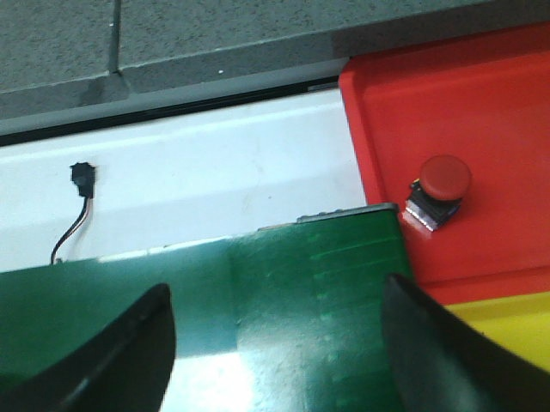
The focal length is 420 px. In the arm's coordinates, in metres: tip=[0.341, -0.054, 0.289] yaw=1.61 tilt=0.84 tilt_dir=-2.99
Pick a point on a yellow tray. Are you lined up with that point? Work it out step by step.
Yellow tray: pixel (507, 321)
Where the gripper would land if lowered vertically: (319, 372)
Offset right in the image ≈ 0.151 m
Offset up in the image ≈ 0.040 m
Image right, in the arm's axes = (cos(yaw), sin(yaw)) = (cos(1.61), sin(1.61)) = (-0.039, 0.999)
Image up, in the arm's axes = (-sin(yaw), cos(yaw)) = (-0.999, -0.039)
Move = offset right × image right + offset up × image up = 0.151 × (-0.039, 0.999) + 0.040 × (-0.999, -0.039) = (-0.046, 0.149) m
Target = tip + move = (0.341, -0.054) + (-0.046, 0.149) = (0.295, 0.095) m
Length of the move = √((-0.046)² + 0.149²) = 0.156 m
Lined up (within 0.02 m)? 0.156 ≥ 0.02, so no
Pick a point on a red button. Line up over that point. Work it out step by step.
Red button: pixel (442, 184)
Where the gripper would land if lowered vertically: (319, 372)
Offset right in the image ≈ 0.101 m
Offset up in the image ≈ 0.128 m
Image right, in the arm's axes = (cos(yaw), sin(yaw)) = (cos(1.61), sin(1.61)) = (-0.039, 0.999)
Image up, in the arm's axes = (-sin(yaw), cos(yaw)) = (-0.999, -0.039)
Move = offset right × image right + offset up × image up = 0.101 × (-0.039, 0.999) + 0.128 × (-0.999, -0.039) = (-0.132, 0.096) m
Target = tip + move = (0.341, -0.054) + (-0.132, 0.096) = (0.209, 0.042) m
Length of the move = √((-0.132)² + 0.096²) = 0.163 m
Lined up already (within 0.02 m)? 0.163 ≥ 0.02, so no
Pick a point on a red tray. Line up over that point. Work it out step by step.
Red tray: pixel (481, 111)
Where the gripper would land if lowered vertically: (319, 372)
Offset right in the image ≈ 0.174 m
Offset up in the image ≈ 0.241 m
Image right, in the arm's axes = (cos(yaw), sin(yaw)) = (cos(1.61), sin(1.61)) = (-0.039, 0.999)
Image up, in the arm's axes = (-sin(yaw), cos(yaw)) = (-0.999, -0.039)
Move = offset right × image right + offset up × image up = 0.174 × (-0.039, 0.999) + 0.241 × (-0.999, -0.039) = (-0.248, 0.164) m
Target = tip + move = (0.341, -0.054) + (-0.248, 0.164) = (0.093, 0.110) m
Length of the move = √((-0.248)² + 0.164²) = 0.297 m
Lined up already (within 0.02 m)? 0.297 ≥ 0.02, so no
